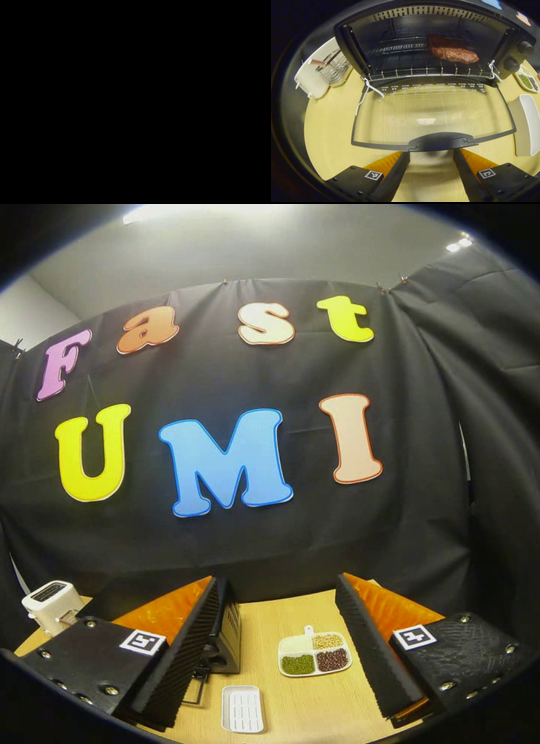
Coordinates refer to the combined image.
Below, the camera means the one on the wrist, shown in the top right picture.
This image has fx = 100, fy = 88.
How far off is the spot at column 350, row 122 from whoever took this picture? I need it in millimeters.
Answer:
208 millimeters.
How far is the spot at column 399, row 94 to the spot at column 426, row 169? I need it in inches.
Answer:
About 6.9 inches, straight-line.
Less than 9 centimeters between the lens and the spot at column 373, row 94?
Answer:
No
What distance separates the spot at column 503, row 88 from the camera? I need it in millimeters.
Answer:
Depth: 166 millimeters.
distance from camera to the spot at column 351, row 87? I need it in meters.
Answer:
The depth is 0.266 meters.
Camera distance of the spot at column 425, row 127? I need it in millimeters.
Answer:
Roughly 167 millimeters from the viewpoint.
